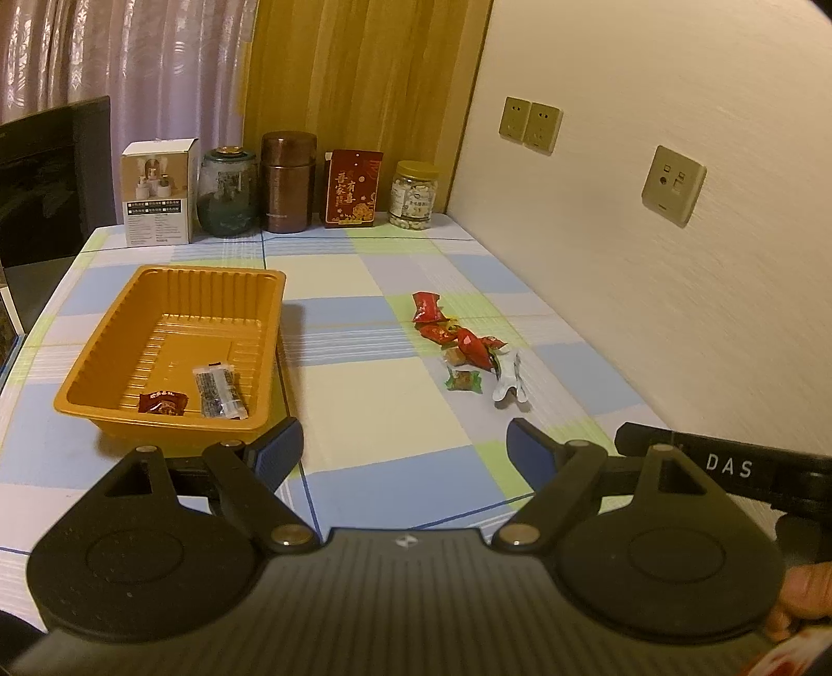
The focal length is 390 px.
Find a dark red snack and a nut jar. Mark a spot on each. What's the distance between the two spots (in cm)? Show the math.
Dark red snack: at (163, 403), depth ≈ 33.3 cm
Nut jar: at (414, 194), depth ≈ 79.4 cm
Difference in the image plane ≈ 44.7 cm
Depth difference = 79.4 − 33.3 = 46.1 cm
Straight-line distance = √(difference in the image plane² + depth difference²) = √(44.7² + 46.1²) = 64.2 cm
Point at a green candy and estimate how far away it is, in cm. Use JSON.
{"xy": [463, 382], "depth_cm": 45.1}
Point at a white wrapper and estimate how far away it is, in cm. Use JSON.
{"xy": [508, 382], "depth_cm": 44.0}
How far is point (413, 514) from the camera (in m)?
0.312
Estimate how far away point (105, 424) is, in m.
0.271
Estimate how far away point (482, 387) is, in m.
0.462
